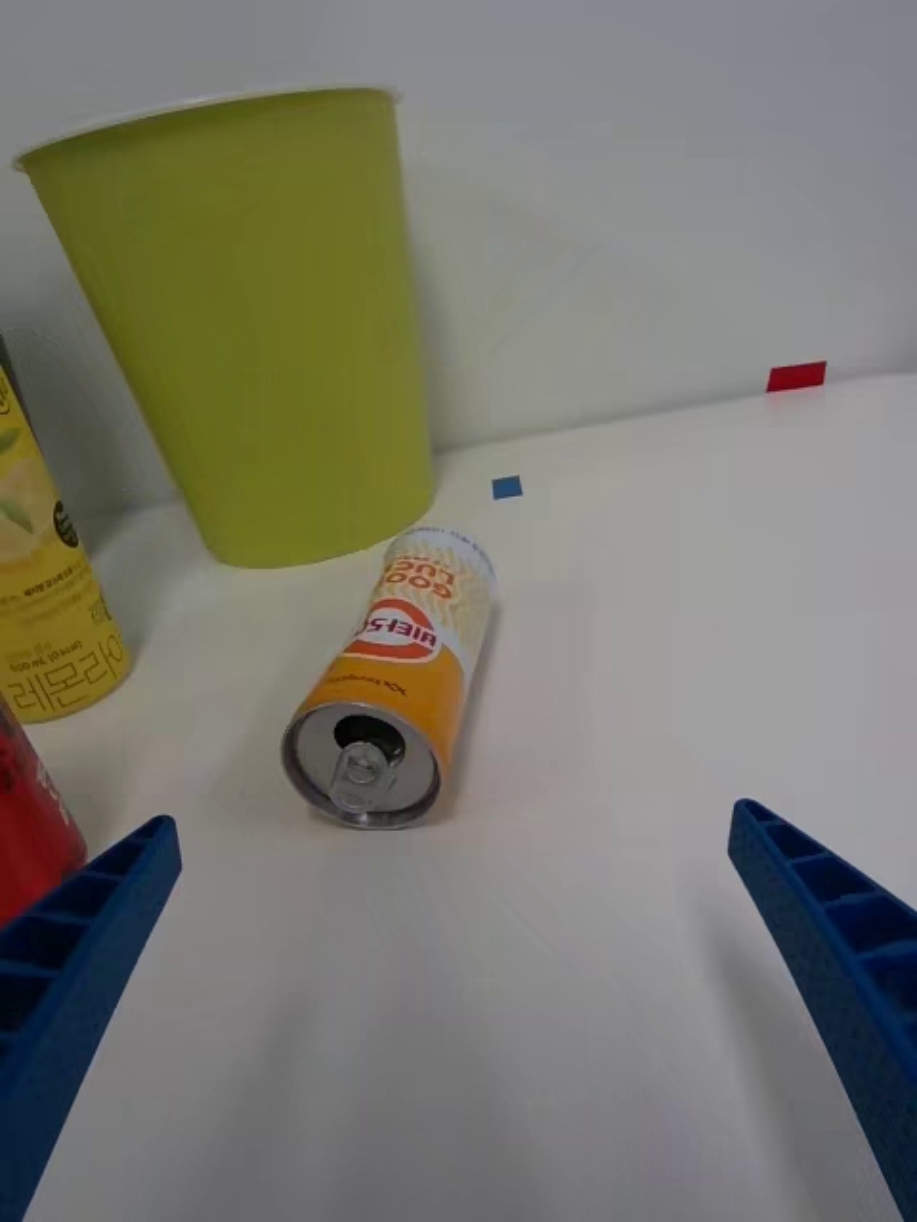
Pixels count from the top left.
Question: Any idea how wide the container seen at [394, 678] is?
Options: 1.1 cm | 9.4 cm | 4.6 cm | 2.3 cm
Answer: 4.6 cm

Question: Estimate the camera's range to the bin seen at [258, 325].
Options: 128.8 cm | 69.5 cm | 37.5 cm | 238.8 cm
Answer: 37.5 cm

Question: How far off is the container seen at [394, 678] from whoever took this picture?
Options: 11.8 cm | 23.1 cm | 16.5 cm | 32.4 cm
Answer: 23.1 cm

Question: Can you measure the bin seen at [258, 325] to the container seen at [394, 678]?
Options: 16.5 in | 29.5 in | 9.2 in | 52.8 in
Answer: 9.2 in

